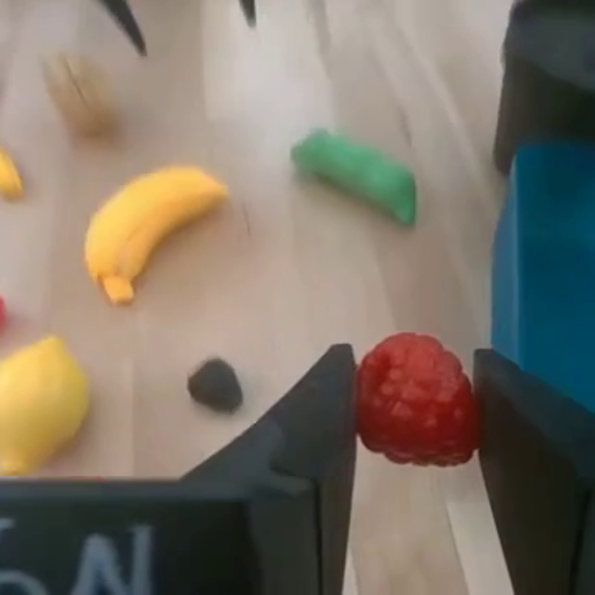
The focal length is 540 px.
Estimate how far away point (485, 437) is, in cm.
9.3
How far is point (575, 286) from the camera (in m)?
0.337
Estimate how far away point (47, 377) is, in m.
0.232
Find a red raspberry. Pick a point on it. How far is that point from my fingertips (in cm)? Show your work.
Where the fingertips would meet: pixel (412, 387), depth ≈ 10.9 cm
Red raspberry: pixel (415, 399), depth ≈ 9.4 cm
Ahead = object depth − fingertip depth = 9.4 − 10.9 = -1.5 cm
Right of the fingertips ≈ -0.1 cm
Down from the fingertips ≈ 0.0 cm
Straight-line distance = √(ahead² + right² + down²) = √((-1.5)² + (-0.1)² + 0.0²) = 1.5 cm
